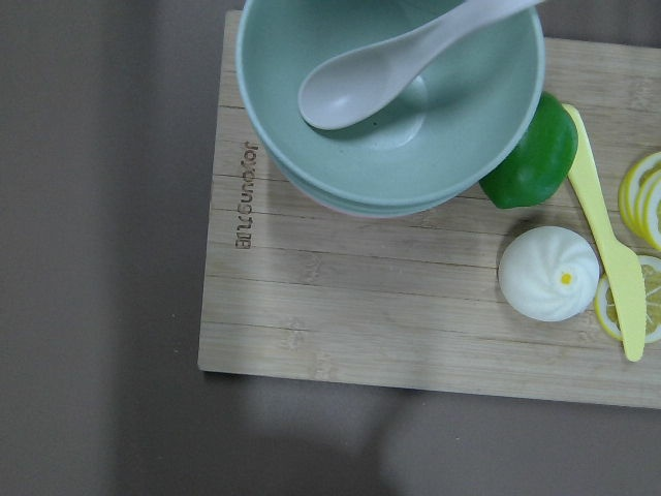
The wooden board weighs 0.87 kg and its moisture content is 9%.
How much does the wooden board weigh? The wooden board weighs 0.87 kg.
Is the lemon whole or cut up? Cut into slices
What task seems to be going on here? Arranging or preparing food items
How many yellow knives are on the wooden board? One
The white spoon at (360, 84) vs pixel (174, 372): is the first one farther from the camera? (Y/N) N
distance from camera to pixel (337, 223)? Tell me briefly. Measured from the camera, pixel (337, 223) is 31.3 cm away.
